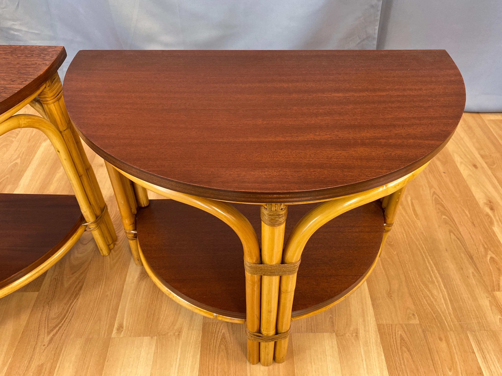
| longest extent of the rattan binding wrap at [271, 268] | 0.094 m. |
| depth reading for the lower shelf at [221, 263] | 1.317 m. |
